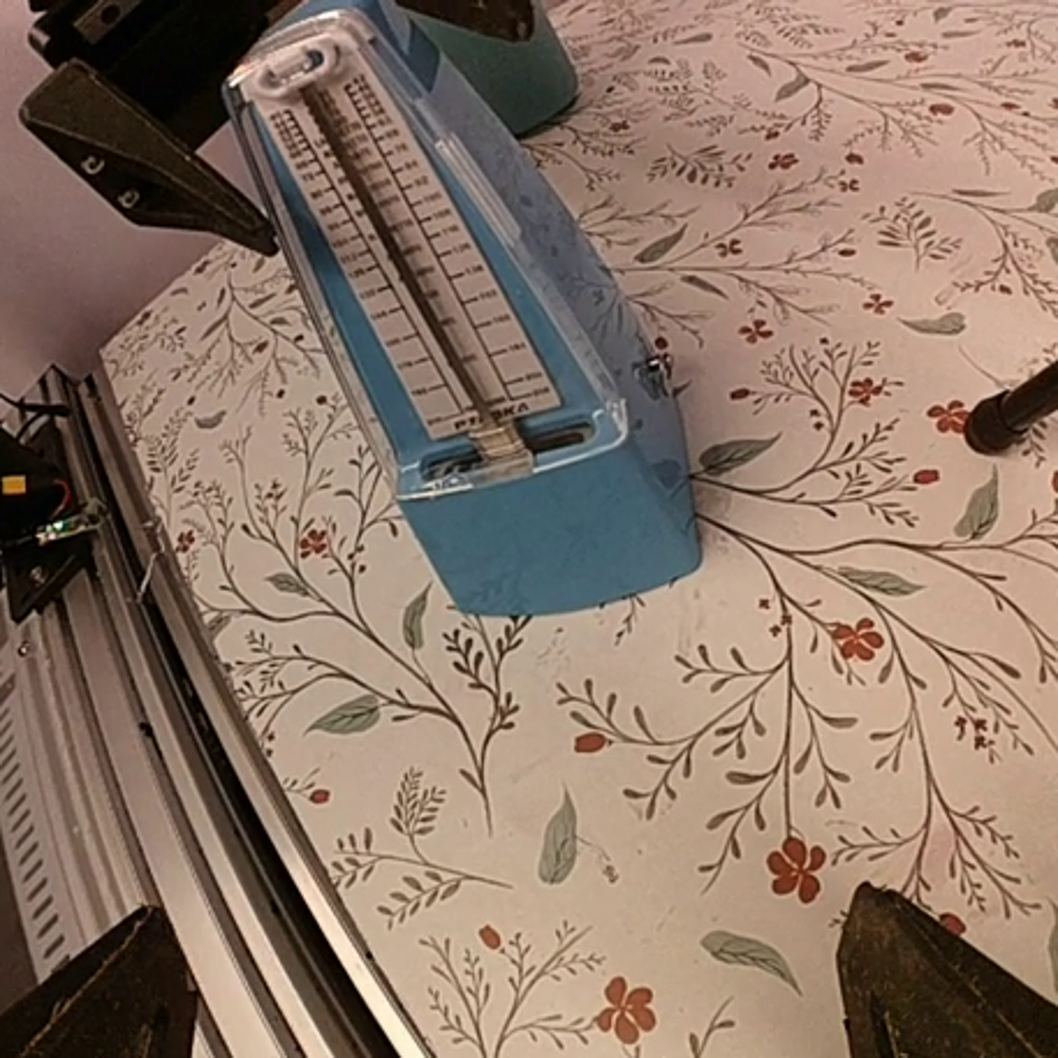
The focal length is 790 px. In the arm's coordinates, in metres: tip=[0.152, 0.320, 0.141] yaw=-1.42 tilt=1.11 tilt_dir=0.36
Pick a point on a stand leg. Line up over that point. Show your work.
Stand leg: at (994, 422)
Spot straight below the gripper: (703, 990)
Error right in the image ≈ 0.129 m
Error up in the image ≈ 0.148 m
Image right, in the arm's axes = (cos(yaw), sin(yaw)) = (cos(-1.42), sin(-1.42)) = (0.150, -0.989)
Image up, in the arm's axes = (-sin(yaw), cos(yaw)) = (0.989, 0.150)
Move = error right × image right + error up × image up = 0.129 × (0.150, -0.989) + 0.148 × (0.989, 0.150) = (0.166, -0.105) m
Goal = tip + move = (0.152, 0.320) + (0.166, -0.105) = (0.318, 0.215) m
Length of the move = √(0.166² + (-0.105)²) = 0.196 m
Lined up before the move (within 0.02 m)? 0.196 ≥ 0.02, so no
